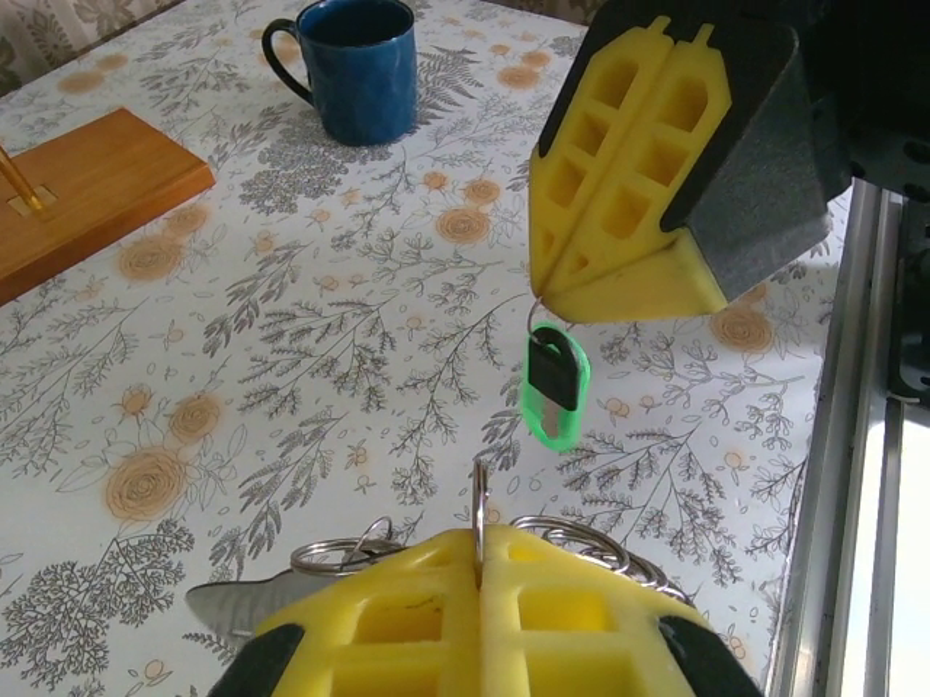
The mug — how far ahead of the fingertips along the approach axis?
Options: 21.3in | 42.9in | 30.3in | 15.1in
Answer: 15.1in
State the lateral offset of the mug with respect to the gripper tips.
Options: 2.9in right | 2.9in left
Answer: 2.9in left
